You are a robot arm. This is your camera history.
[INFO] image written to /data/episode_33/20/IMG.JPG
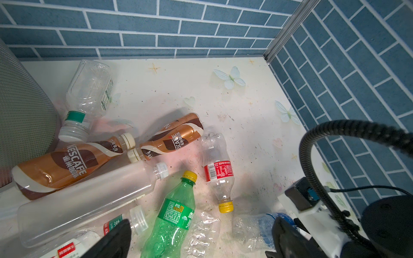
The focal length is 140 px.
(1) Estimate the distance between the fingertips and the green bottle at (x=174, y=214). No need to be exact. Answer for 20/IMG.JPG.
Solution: Around 17 cm.
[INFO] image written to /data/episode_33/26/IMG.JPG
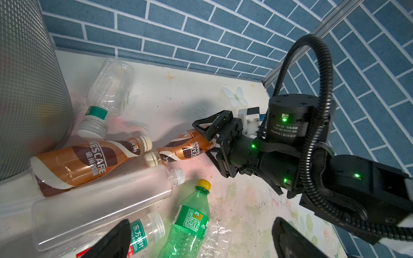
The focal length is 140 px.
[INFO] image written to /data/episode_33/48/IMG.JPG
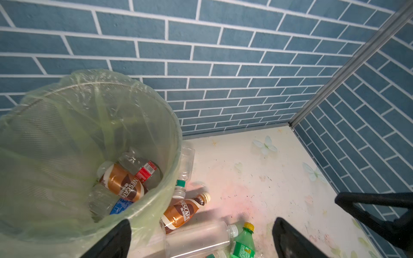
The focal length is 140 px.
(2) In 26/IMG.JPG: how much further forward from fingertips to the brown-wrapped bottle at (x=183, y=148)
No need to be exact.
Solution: Around 20 cm.
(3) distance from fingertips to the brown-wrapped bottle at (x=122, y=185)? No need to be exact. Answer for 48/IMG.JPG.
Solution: Around 33 cm.
